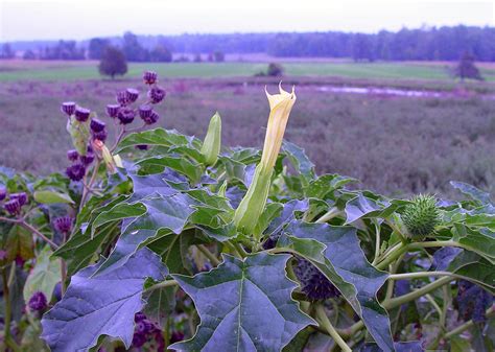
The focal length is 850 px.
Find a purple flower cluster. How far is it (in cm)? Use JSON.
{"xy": [147, 333], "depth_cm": 65.9}
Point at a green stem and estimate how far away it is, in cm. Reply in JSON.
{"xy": [330, 328], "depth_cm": 47.4}
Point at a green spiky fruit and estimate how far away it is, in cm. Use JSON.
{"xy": [421, 216], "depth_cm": 47.3}
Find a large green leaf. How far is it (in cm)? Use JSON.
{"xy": [348, 273], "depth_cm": 43.1}
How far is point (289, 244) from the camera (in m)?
0.44
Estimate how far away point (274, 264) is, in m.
0.42
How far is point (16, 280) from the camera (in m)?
0.73
